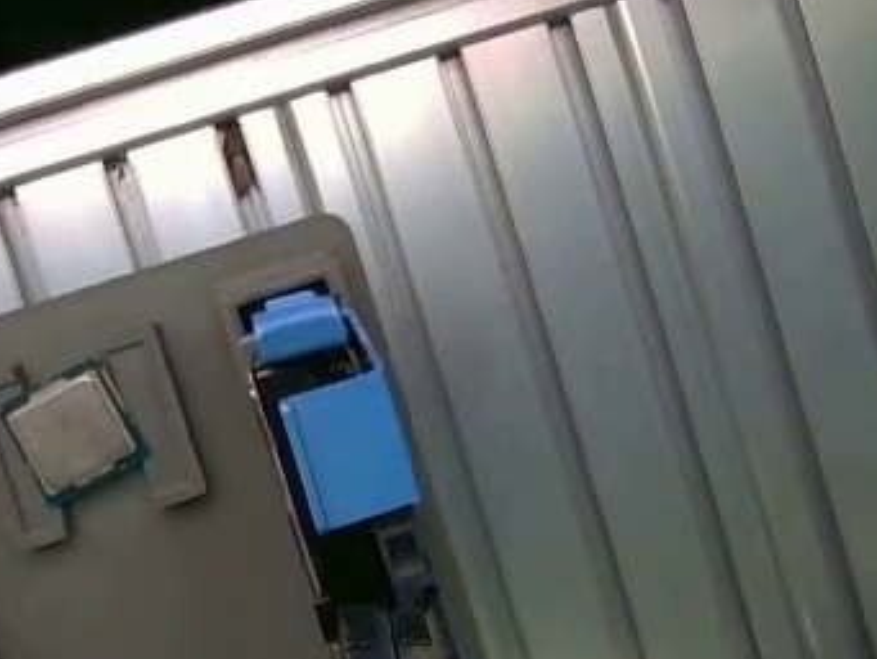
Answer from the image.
With the gripper opened to 1 cm, will the processor chip fit between the fingers? Answer: no
Which is closest to the camera between the processor chip and the disk? Answer: disk
Checking: how far is the grey fixture plate from my camera right now in centimeters? Answer: 34.0
